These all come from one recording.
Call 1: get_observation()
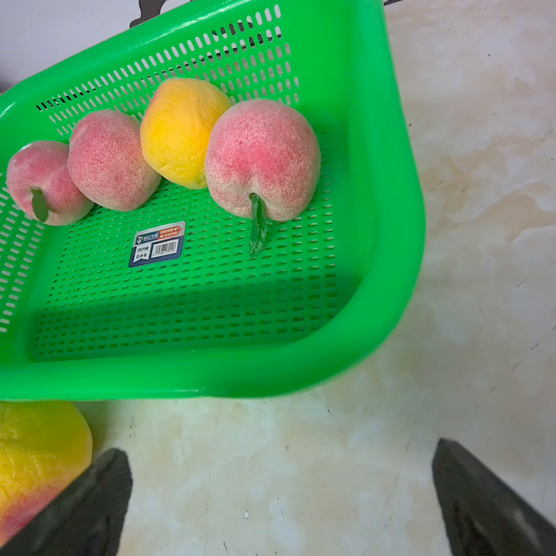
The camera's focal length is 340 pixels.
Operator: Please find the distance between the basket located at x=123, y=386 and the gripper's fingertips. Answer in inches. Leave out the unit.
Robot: 3.4
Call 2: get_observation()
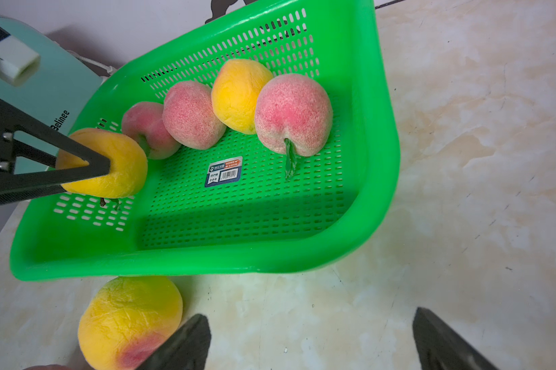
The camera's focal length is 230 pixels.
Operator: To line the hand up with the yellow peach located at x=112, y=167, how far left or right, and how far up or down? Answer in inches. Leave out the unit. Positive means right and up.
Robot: (-8.3, 0.2)
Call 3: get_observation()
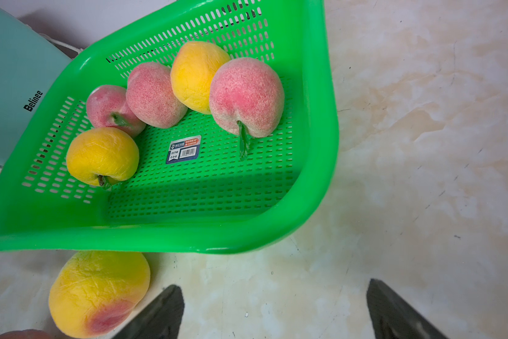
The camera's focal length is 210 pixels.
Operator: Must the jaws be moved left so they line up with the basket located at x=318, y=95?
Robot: No.
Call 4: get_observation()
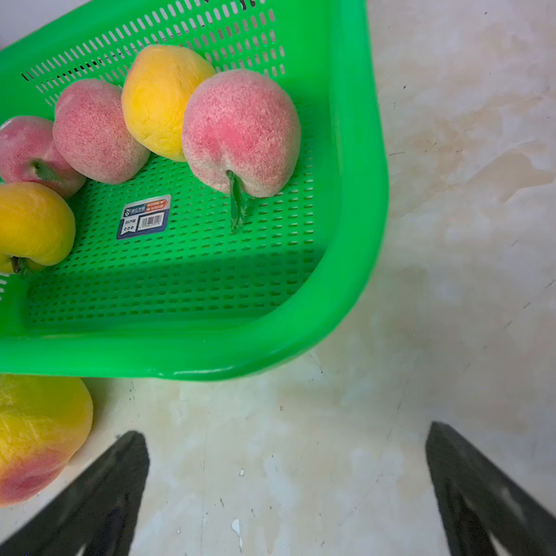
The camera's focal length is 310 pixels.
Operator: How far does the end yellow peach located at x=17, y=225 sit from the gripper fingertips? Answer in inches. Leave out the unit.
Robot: 11.2
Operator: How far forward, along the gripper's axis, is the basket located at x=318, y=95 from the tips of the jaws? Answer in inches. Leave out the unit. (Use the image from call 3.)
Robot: 3.1
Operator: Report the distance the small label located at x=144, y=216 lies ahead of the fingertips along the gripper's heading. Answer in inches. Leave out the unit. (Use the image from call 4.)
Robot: 8.2
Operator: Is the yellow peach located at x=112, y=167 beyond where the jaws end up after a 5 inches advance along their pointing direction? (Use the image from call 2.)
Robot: Yes.
